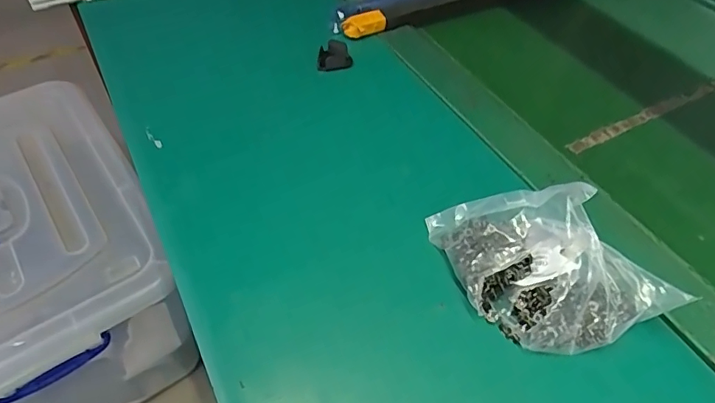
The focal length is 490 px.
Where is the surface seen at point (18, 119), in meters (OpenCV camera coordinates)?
(-0.727, -0.175, 1.056)

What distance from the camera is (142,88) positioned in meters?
0.937

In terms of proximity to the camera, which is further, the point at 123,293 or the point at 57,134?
the point at 57,134

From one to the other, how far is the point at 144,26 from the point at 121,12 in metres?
0.050

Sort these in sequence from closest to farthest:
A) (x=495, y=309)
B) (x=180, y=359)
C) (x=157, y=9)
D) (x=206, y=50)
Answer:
(x=495, y=309), (x=157, y=9), (x=206, y=50), (x=180, y=359)

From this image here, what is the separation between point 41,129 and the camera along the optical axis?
105.5 cm

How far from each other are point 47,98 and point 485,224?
1.040 metres

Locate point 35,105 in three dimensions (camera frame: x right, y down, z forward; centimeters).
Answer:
(-68.9, -20.6, 105.4)

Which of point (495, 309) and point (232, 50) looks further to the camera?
point (232, 50)

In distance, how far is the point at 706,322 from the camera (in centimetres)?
35.5

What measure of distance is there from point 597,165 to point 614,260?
0.501 feet

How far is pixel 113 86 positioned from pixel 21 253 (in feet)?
1.081

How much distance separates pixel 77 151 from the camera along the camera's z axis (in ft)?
3.435

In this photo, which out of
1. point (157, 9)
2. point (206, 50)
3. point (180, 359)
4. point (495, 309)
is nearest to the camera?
point (495, 309)

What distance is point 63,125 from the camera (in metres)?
1.047

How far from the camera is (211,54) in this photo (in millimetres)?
896

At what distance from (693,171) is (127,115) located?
0.964 meters

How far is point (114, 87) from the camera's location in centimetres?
91.0

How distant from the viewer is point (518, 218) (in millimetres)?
362

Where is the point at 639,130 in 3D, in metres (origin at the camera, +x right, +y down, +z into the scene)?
(0.289, -0.073, 0.503)

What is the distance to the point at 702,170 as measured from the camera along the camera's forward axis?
0.448 metres

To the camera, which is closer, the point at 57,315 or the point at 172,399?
the point at 57,315

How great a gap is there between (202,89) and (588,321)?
2.859ft
